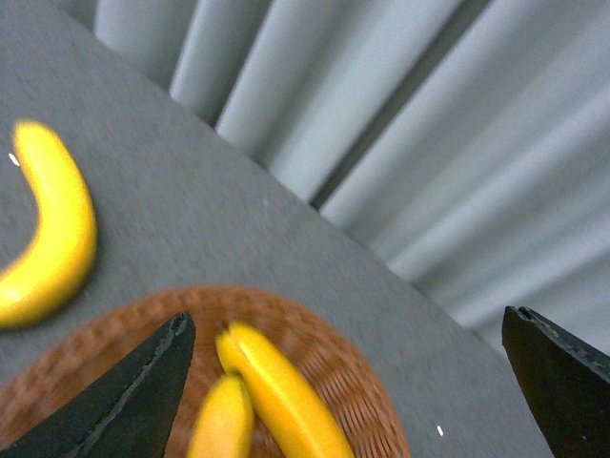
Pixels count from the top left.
left or right to line up w/ the loose banana at (52, 234)?
Left.
What forward distance along the gripper's pointing direction separates the fingertips from the loose banana at (52, 234)? Answer in cm.
15.2 cm.
